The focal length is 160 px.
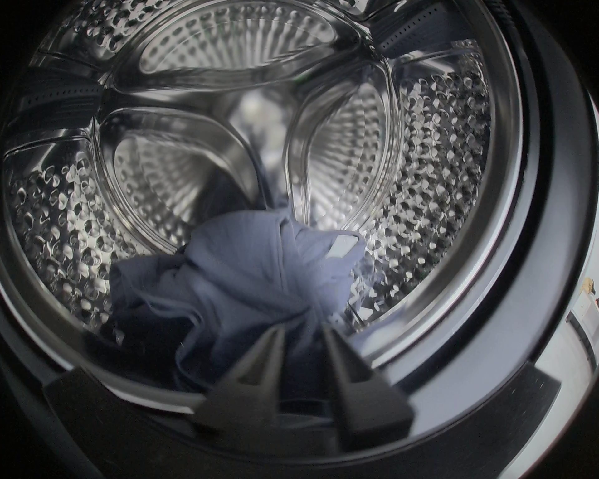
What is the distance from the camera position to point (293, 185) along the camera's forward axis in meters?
0.223

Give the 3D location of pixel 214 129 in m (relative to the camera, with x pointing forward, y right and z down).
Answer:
(0.157, -0.102, -0.130)

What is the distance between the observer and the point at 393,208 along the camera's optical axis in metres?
0.254

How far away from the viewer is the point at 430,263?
0.178 metres

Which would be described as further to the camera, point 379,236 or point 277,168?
point 379,236

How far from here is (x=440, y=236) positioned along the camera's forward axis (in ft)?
0.571

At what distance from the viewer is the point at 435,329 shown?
7.8 centimetres

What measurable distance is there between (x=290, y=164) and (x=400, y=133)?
0.208m

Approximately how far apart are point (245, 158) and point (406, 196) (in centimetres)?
25.0

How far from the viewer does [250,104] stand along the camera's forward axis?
0.504ft

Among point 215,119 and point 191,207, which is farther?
point 191,207

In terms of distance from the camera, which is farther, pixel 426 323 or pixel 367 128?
pixel 367 128

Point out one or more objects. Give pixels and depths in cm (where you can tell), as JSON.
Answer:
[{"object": "steel drum", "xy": [437, 156], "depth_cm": 17.1}, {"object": "blue-grey garment", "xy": [250, 268]}]

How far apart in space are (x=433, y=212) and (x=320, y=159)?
186 millimetres

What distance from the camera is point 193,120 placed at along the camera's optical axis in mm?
145

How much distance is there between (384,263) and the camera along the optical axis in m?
0.243

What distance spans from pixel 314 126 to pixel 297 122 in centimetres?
2.7

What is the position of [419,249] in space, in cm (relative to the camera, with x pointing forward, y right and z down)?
(19.8, 17.1, 1.7)
